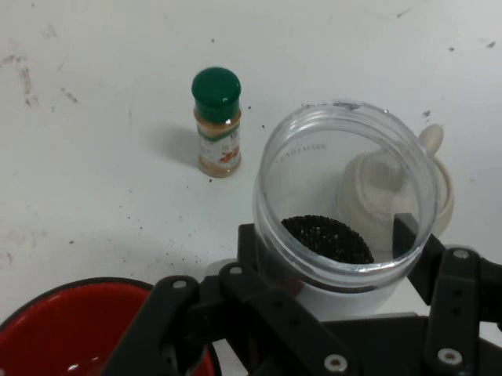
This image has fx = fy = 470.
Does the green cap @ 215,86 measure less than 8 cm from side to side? Yes
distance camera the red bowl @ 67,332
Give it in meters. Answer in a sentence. The red bowl @ 67,332 has a depth from the camera of 0.32 m.
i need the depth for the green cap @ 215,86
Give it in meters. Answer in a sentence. The green cap @ 215,86 appears at a camera distance of 0.35 m.
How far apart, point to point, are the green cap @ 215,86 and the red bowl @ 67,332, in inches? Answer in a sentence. The segment joining the green cap @ 215,86 and the red bowl @ 67,332 has a length of 8 in.
